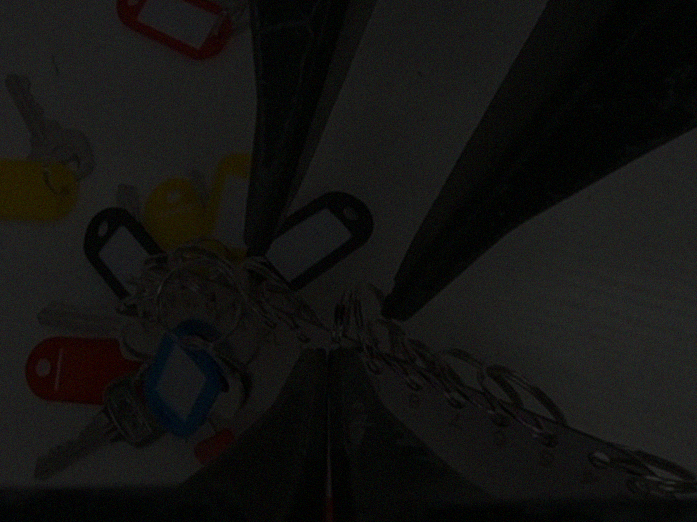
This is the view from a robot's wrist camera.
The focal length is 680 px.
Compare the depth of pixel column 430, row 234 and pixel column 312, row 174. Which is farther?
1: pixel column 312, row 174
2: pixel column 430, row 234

1

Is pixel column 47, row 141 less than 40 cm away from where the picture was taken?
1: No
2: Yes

2

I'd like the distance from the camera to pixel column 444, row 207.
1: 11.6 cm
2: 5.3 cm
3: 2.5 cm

1

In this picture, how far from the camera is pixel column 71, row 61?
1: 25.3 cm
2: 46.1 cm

1

